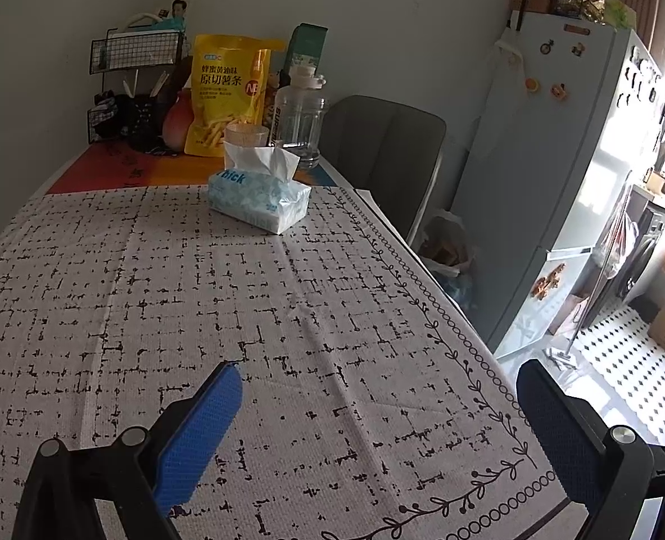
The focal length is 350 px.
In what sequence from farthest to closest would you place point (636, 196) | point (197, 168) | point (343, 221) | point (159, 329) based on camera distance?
1. point (636, 196)
2. point (197, 168)
3. point (343, 221)
4. point (159, 329)

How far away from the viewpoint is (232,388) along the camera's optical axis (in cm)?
10.9

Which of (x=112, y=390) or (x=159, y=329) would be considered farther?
(x=159, y=329)

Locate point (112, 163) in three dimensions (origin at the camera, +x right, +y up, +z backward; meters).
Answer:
(-0.504, 0.233, -0.638)

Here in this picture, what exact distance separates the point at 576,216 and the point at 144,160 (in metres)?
1.320

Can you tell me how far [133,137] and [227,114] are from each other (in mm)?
290

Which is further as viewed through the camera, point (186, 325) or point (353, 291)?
point (353, 291)

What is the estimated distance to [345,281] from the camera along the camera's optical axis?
17.22 inches

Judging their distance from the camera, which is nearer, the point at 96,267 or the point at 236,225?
the point at 96,267

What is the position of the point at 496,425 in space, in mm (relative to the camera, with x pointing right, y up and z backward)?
(152, -151, -279)

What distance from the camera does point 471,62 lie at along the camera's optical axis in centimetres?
108.3

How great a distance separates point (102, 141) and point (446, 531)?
3.502 feet

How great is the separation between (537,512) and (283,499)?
0.209 m

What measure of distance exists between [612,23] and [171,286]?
1.461 metres

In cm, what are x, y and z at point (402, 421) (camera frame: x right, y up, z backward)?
(5.8, -13.2, -27.6)

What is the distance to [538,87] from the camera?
950 mm

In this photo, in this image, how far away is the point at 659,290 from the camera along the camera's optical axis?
1957 mm

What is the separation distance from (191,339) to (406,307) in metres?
0.249

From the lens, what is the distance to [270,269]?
1.412ft

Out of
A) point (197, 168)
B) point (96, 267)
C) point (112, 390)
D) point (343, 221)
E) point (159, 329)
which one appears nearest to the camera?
point (112, 390)

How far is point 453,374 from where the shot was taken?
331 millimetres

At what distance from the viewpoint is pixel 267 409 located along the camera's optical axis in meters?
0.268

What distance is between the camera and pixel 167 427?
0.077m
